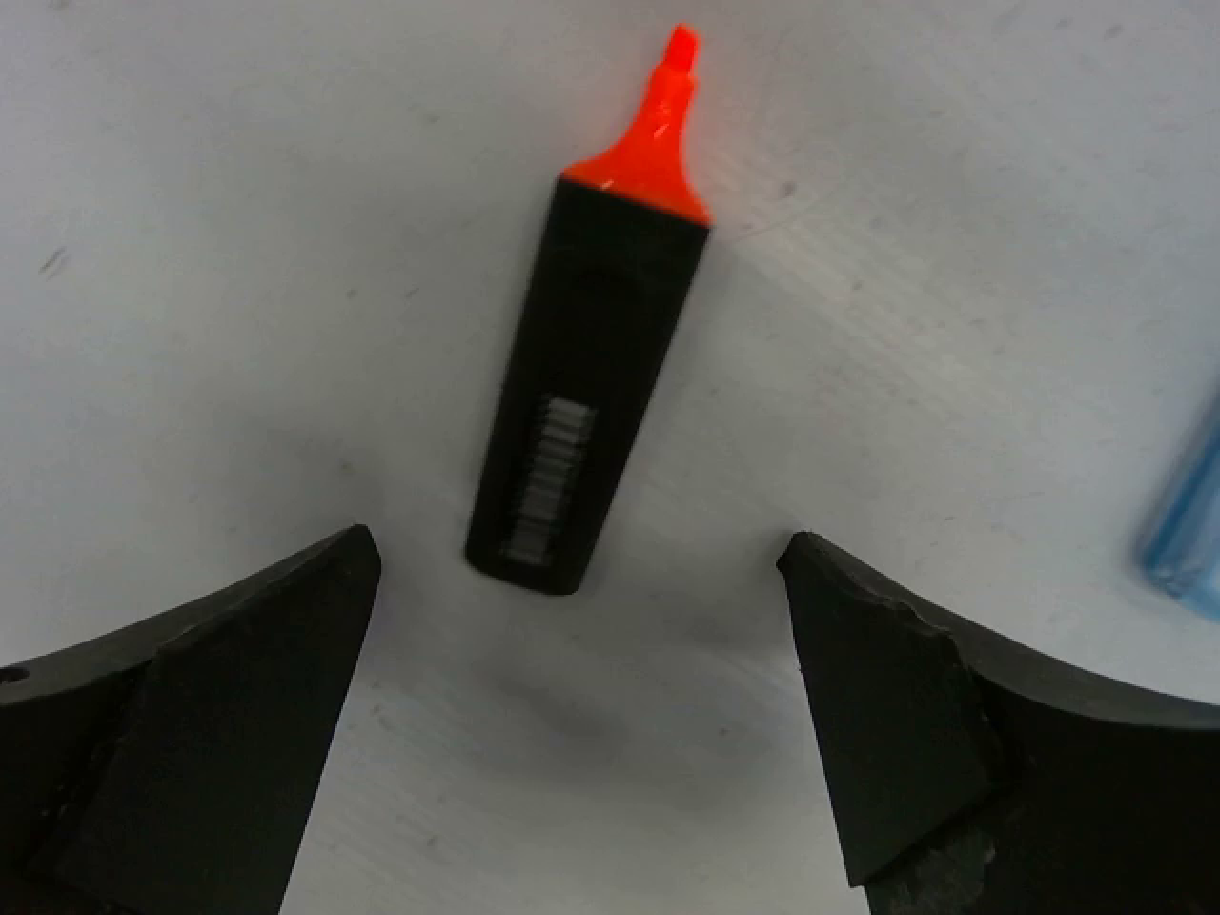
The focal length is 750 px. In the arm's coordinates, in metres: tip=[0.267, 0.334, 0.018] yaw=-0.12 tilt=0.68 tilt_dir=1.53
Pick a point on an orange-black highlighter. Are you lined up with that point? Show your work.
Orange-black highlighter: pixel (630, 227)
Spot straight below the gripper: (578, 551)
Offset right in the image ~ 0.009 m
Offset up in the image ~ 0.060 m
Image right, in the arm's axes = (cos(yaw), sin(yaw)) = (cos(-0.12), sin(-0.12)) = (0.993, -0.120)
Image up, in the arm's axes = (-sin(yaw), cos(yaw)) = (0.120, 0.993)
Move = offset right * image right + offset up * image up = 0.009 * (0.993, -0.120) + 0.060 * (0.120, 0.993) = (0.016, 0.058) m
New position = tip + move = (0.267, 0.334) + (0.016, 0.058) = (0.283, 0.392) m
Length of the move = sqrt(0.016**2 + 0.058**2) = 0.060 m
Lined up (within 0.02 m)? 0.060 >= 0.02, so no
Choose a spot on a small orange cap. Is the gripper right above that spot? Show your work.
Small orange cap: pixel (641, 166)
Spot straight below the gripper: (578, 551)
Offset right in the image ~ 0.011 m
Offset up in the image ~ 0.071 m
Image right, in the arm's axes = (cos(yaw), sin(yaw)) = (cos(-0.12), sin(-0.12)) = (0.993, -0.120)
Image up, in the arm's axes = (-sin(yaw), cos(yaw)) = (0.120, 0.993)
Move = offset right * image right + offset up * image up = 0.011 * (0.993, -0.120) + 0.071 * (0.120, 0.993) = (0.019, 0.069) m
New position = tip + move = (0.267, 0.334) + (0.019, 0.069) = (0.286, 0.403) m
Length of the move = sqrt(0.019**2 + 0.069**2) = 0.072 m
Lined up (within 0.02 m)? 0.072 >= 0.02, so no
